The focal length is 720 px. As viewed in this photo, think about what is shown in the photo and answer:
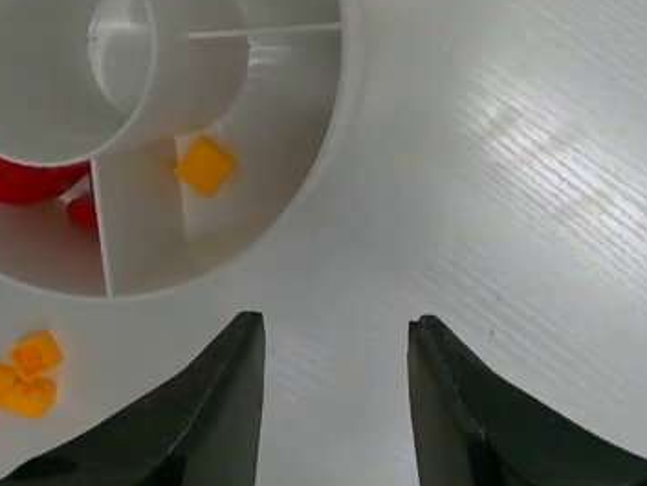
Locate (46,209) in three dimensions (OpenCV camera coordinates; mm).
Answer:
(-100, -12, 263)

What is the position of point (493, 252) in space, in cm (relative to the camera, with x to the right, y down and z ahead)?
(6.9, 0.4, 29.0)

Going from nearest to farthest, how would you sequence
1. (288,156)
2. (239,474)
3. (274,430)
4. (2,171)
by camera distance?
1. (239,474)
2. (2,171)
3. (288,156)
4. (274,430)

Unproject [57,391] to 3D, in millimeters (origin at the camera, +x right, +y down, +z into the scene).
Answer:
(-120, 67, 331)

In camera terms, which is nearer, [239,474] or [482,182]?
[239,474]

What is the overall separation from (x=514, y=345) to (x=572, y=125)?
0.093 meters

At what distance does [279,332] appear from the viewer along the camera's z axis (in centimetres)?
31.1

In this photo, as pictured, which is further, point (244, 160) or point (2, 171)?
point (244, 160)

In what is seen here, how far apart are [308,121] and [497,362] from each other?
0.127m

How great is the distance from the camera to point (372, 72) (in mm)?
279

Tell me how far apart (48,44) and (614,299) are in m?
0.231

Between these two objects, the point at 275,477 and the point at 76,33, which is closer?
the point at 76,33

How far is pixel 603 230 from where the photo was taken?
282 mm

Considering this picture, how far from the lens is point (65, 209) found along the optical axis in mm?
268

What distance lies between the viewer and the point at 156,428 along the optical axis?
8.8 cm

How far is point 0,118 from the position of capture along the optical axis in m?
0.195

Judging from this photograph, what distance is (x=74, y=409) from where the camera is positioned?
33.3 centimetres

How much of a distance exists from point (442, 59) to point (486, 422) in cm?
21.0

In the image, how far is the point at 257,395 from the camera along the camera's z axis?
135 millimetres

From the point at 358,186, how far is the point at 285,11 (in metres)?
0.073

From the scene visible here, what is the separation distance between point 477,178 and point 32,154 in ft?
0.550

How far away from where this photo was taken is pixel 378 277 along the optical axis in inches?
11.77

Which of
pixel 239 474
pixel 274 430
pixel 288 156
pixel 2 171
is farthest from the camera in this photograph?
pixel 274 430
